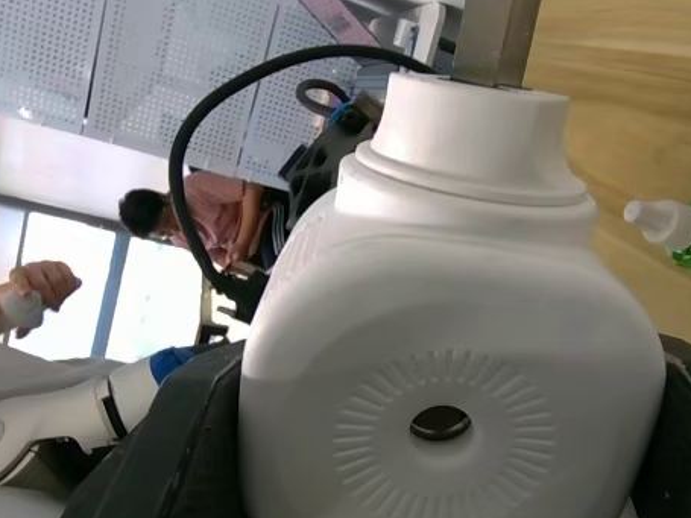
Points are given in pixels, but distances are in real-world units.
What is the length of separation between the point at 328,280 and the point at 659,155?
417mm

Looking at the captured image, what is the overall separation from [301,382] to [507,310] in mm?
27

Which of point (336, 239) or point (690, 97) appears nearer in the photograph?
point (336, 239)

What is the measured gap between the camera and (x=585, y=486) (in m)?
0.08

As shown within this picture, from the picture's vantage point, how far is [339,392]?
0.07m

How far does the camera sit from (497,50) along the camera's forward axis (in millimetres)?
78

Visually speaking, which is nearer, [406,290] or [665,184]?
[406,290]

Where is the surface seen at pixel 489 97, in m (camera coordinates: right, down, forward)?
(0.017, -0.019, 0.071)

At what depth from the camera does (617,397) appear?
0.239 ft

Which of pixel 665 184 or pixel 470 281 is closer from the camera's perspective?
pixel 470 281

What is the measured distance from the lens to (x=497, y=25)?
0.255 ft

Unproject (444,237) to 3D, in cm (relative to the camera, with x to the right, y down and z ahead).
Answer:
(1.2, -0.2, 7.2)

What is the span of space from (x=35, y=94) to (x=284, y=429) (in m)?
1.61

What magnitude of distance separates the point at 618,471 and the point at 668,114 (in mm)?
410

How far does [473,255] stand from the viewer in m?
0.07

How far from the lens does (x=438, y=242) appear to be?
0.07 m

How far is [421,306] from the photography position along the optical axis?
2.75 inches

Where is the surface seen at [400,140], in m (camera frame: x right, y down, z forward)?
(0.007, -0.015, 0.078)

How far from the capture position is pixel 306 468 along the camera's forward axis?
0.08 m

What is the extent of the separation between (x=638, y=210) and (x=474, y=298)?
12.28 inches
